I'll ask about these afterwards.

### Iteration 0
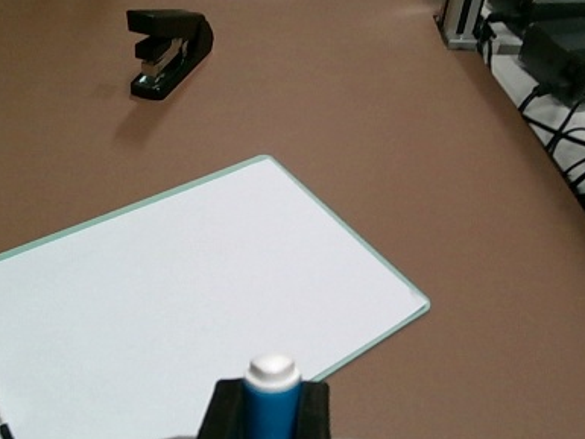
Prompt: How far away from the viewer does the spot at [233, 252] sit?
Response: About 46.4 centimeters.

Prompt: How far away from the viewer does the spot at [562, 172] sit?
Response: Looks like 58.9 centimeters.

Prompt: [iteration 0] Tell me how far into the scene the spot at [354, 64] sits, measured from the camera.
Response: The spot at [354, 64] sits about 71.0 centimeters away.


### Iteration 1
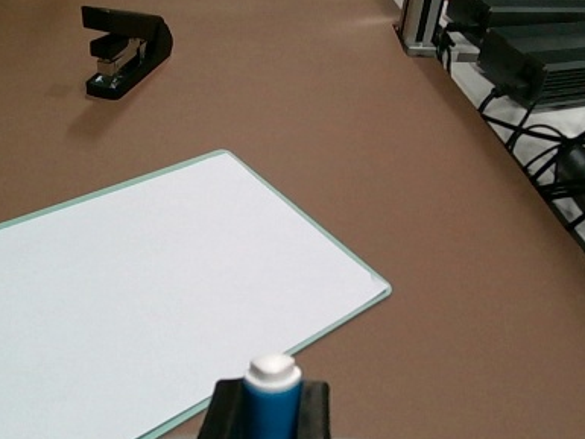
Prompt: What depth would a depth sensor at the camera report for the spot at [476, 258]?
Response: 46.5 centimeters.

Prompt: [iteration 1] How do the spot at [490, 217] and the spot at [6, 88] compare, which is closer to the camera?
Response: The spot at [490, 217] is closer to the camera.

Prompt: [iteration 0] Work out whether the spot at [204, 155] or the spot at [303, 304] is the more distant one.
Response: I think the spot at [204, 155].

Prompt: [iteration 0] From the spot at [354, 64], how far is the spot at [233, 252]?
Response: 34.9 centimeters

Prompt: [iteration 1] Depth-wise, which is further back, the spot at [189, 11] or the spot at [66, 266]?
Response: The farther one is the spot at [189, 11].

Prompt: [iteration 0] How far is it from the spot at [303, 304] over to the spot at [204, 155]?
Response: Straight line: 19.7 centimeters.

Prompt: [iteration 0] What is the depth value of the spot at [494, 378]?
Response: The camera is 39.5 centimeters from the spot at [494, 378].

